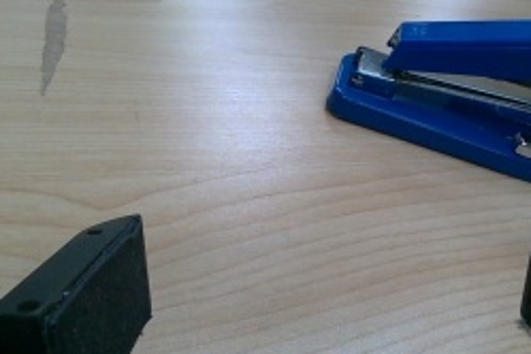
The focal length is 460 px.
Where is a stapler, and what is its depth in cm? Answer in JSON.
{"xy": [493, 99], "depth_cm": 20.6}
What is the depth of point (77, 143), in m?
0.167
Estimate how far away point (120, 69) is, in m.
0.204
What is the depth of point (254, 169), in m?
0.177
